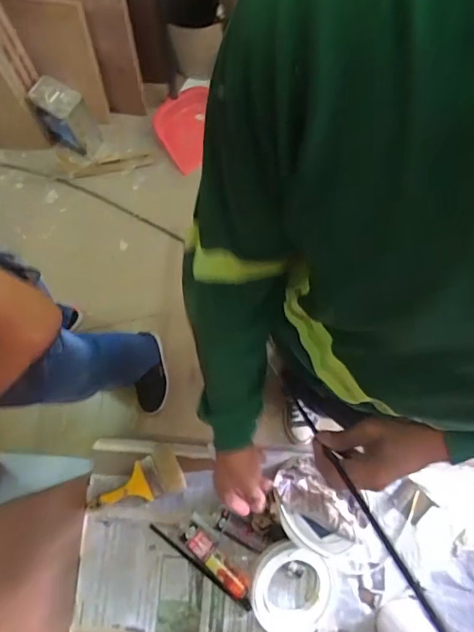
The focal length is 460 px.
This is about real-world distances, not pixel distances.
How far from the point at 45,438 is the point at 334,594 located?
92.5 centimetres

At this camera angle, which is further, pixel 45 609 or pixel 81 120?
pixel 81 120

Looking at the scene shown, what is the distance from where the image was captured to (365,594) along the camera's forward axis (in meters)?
0.996

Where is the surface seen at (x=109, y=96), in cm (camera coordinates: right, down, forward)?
(-43.5, -75.2, 157.0)

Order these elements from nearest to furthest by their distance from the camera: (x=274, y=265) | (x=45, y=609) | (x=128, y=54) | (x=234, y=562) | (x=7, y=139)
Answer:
(x=274, y=265)
(x=45, y=609)
(x=234, y=562)
(x=128, y=54)
(x=7, y=139)

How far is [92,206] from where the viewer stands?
5.182ft

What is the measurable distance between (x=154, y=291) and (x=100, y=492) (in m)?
0.695

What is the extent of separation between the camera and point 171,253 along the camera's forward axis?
1.581m

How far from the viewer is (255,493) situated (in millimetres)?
637

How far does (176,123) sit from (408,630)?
1551 mm

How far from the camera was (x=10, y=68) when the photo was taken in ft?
4.394

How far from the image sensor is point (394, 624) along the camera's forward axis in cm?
93.4

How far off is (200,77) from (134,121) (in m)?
0.285

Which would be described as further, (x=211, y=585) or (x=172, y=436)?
(x=172, y=436)

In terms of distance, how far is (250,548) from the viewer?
99.8 centimetres

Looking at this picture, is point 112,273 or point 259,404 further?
point 112,273

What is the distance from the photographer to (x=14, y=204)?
1564mm

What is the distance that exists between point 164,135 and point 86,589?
4.456 ft

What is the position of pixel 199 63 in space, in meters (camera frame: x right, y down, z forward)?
(-0.130, -0.870, 1.578)

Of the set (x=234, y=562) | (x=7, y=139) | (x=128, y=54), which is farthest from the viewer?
(x=7, y=139)

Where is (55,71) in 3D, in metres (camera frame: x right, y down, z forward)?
(-0.746, -1.005, 1.882)

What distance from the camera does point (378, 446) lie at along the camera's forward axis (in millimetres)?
517

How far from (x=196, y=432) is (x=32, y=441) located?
496 millimetres
